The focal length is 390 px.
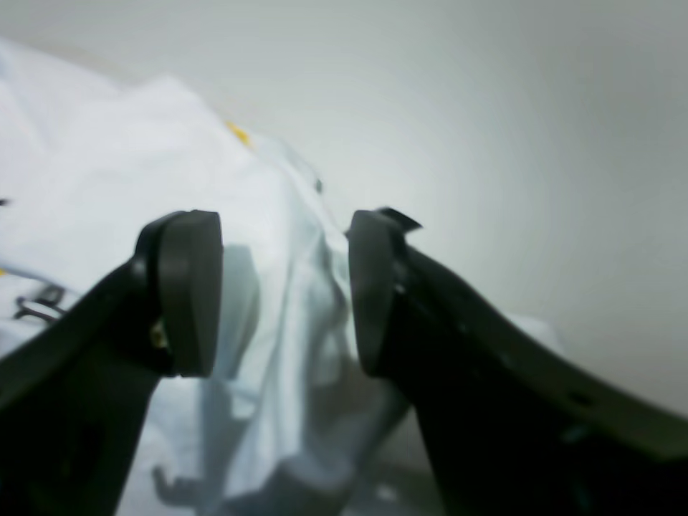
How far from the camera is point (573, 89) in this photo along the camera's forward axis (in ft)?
0.599

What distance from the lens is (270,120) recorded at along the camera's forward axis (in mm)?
193

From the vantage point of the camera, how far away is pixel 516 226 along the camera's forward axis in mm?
174

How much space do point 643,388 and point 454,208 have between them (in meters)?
0.098

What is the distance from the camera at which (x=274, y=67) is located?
198 mm

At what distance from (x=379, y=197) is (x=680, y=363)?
13.1 centimetres

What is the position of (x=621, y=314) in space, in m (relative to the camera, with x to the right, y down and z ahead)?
(0.108, 0.022, 0.165)

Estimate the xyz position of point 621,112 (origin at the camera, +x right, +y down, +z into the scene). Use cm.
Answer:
(11.7, -6.2, 17.9)

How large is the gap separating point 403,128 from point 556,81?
6.9 cm

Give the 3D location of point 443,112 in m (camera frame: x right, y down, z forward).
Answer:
(0.045, -0.067, 0.186)

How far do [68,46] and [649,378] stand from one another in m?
0.327

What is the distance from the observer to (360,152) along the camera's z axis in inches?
7.33

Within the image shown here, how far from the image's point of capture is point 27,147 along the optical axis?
0.658 feet

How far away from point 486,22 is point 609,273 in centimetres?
12.6

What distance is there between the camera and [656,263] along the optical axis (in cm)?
16.7

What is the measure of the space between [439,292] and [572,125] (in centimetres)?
14.7

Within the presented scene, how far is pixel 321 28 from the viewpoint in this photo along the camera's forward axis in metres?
0.200

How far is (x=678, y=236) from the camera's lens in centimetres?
16.8
